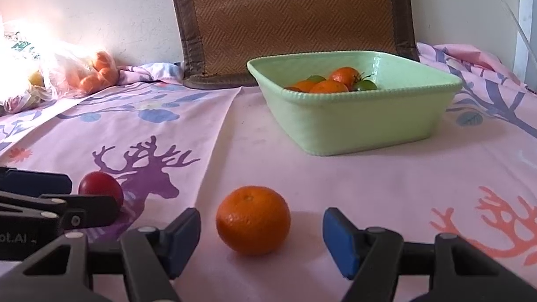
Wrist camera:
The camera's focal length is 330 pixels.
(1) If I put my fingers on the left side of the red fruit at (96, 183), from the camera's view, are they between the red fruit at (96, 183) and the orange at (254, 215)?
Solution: no
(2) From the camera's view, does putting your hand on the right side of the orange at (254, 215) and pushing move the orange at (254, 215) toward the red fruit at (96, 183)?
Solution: yes
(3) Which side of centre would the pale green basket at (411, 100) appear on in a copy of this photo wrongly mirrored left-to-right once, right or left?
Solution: left
